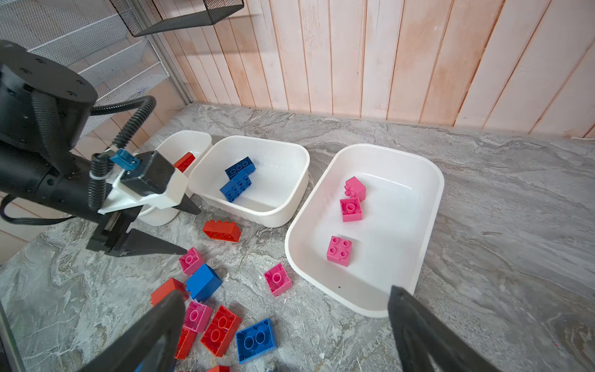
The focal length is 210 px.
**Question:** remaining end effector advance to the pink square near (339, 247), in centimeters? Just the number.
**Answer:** 17.9

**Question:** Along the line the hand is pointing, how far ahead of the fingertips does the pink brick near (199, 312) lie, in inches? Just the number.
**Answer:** 5.4

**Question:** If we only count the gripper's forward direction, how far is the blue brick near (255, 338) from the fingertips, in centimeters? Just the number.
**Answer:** 9.3

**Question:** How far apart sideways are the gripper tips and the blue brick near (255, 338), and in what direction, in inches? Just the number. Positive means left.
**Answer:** 1.3

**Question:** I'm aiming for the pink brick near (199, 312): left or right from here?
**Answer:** left

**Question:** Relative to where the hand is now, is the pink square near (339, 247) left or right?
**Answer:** right

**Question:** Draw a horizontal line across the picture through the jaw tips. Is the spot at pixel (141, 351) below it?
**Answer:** yes

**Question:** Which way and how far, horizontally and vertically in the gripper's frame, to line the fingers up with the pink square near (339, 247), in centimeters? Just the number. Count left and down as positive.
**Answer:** -9.0, 13.9

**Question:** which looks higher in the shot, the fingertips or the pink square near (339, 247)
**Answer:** the pink square near (339, 247)

